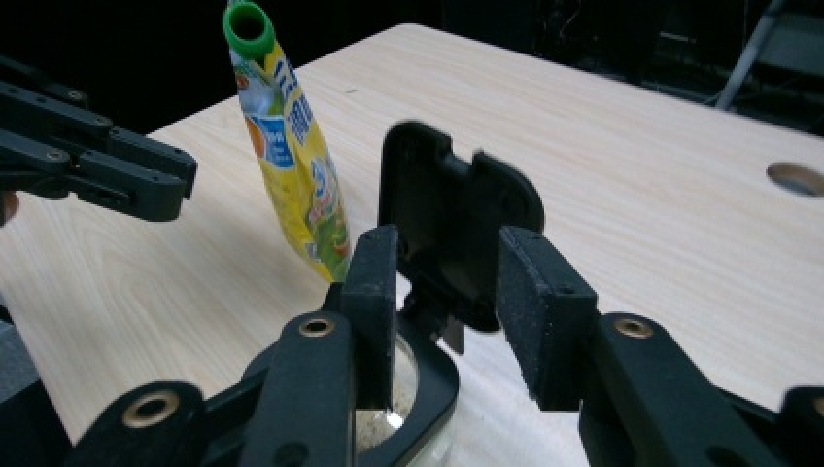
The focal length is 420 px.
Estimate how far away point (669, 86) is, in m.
1.736
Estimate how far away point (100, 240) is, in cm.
35.0
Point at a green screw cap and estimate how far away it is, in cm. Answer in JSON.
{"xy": [247, 24], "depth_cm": 19.6}
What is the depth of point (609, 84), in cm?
50.4
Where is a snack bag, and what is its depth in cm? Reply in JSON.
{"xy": [282, 123], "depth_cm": 21.9}
